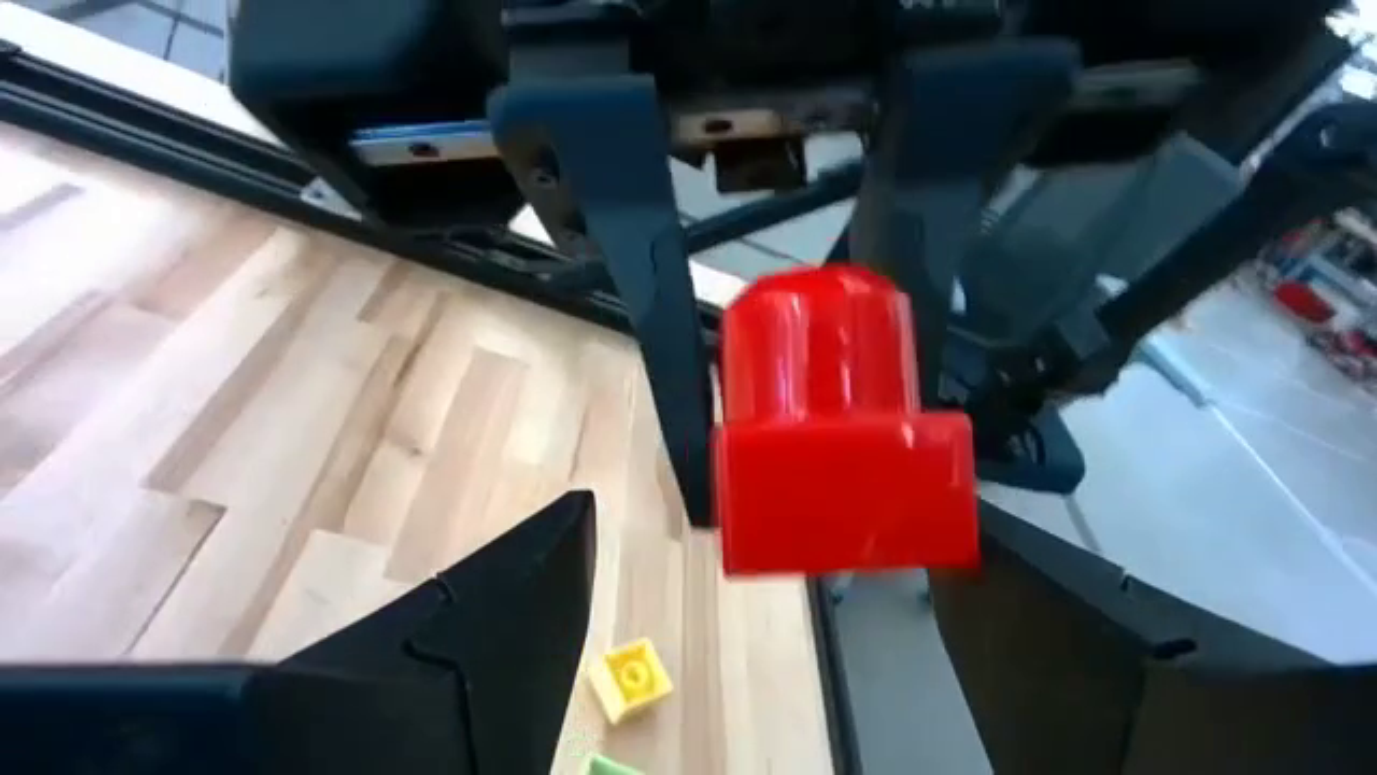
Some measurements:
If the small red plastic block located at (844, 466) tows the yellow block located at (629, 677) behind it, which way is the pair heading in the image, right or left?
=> Right.
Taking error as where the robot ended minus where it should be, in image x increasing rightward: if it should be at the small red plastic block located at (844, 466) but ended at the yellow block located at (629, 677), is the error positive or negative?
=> Negative.
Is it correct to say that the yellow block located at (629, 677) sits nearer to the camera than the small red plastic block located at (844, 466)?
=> No.
